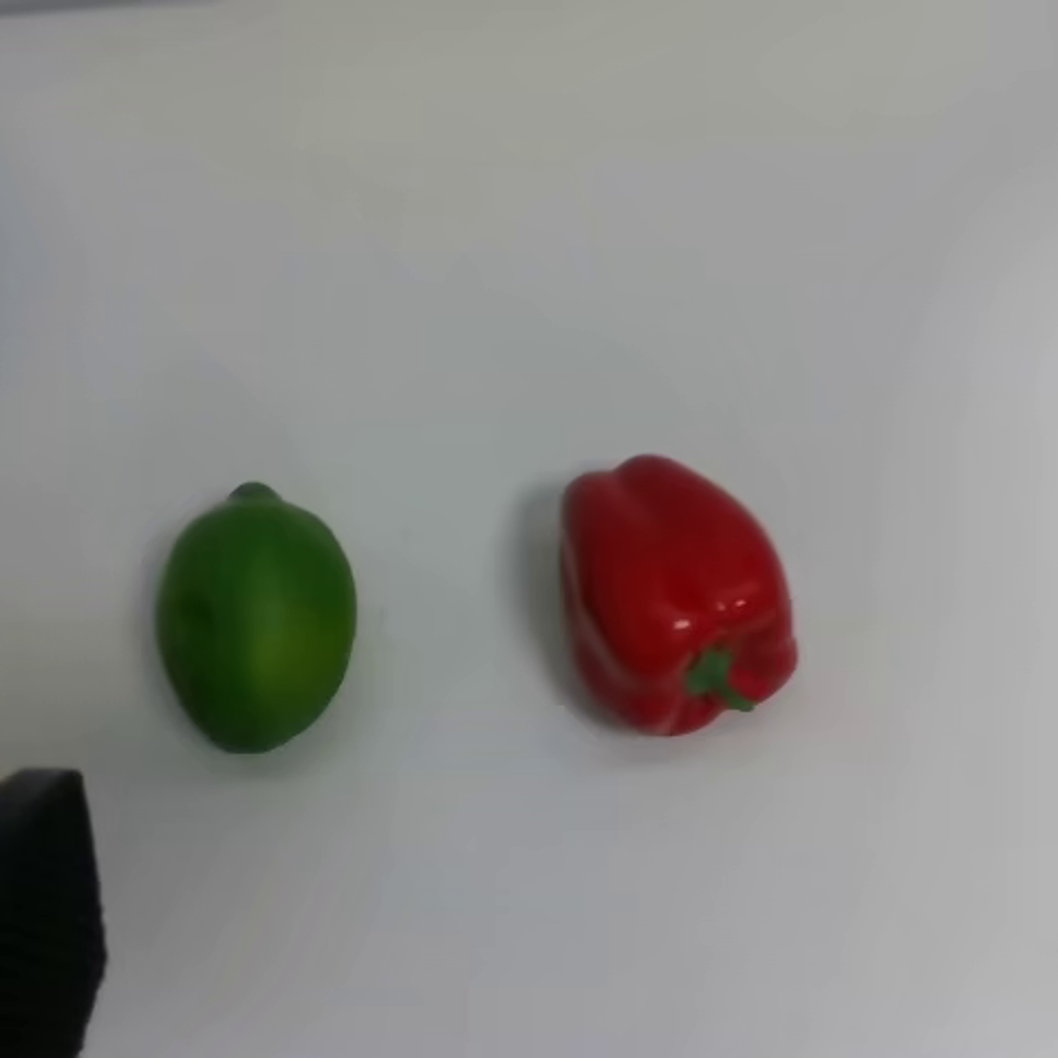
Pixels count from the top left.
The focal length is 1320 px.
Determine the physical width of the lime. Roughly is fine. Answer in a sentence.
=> Measured across, the lime comes to 7 cm.
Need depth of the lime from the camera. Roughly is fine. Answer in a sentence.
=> The range from the camera to the lime is 41 cm.
